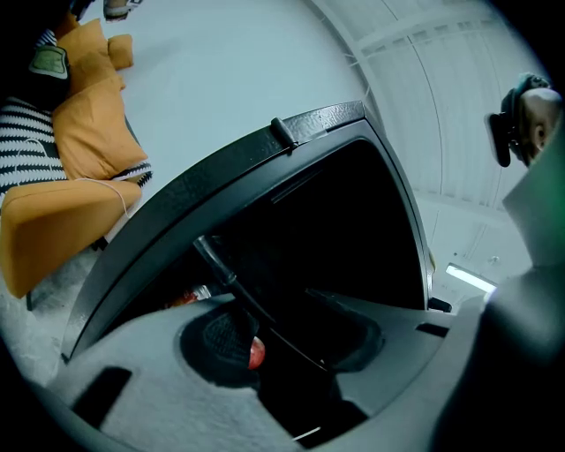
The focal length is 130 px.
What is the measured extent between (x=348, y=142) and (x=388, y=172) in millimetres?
51

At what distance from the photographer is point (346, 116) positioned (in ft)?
0.270

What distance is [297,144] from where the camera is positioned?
0.069m

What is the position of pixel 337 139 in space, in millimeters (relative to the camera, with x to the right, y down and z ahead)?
(38, -60, 79)

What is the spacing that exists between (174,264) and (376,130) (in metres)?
0.193

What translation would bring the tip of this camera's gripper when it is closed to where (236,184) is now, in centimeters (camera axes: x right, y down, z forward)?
(-3.0, -7.3, -4.9)

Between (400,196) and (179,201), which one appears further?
(400,196)

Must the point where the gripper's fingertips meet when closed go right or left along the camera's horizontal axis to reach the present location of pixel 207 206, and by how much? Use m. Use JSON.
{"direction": "left", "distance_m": 0.043}

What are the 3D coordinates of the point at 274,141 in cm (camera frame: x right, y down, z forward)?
(-0.4, -4.6, 6.6)

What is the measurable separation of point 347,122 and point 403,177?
78mm

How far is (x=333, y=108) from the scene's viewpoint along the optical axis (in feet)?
0.259

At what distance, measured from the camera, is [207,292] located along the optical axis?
144 mm

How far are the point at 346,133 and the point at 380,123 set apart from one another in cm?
193.1

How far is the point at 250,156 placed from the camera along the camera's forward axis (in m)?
0.062

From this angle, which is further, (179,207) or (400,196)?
(400,196)

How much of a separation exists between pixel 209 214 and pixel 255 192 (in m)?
0.024

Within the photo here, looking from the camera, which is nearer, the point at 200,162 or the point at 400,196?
the point at 200,162

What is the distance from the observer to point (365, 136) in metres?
0.088

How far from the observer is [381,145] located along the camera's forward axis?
3.68 inches

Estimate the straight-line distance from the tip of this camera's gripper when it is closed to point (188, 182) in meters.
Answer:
0.107

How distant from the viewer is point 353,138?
8.4cm

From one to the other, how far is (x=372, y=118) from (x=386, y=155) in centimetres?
4.0

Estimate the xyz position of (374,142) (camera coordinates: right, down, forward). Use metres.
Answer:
(0.080, -0.072, 0.091)

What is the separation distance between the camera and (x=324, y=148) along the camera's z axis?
7.5cm
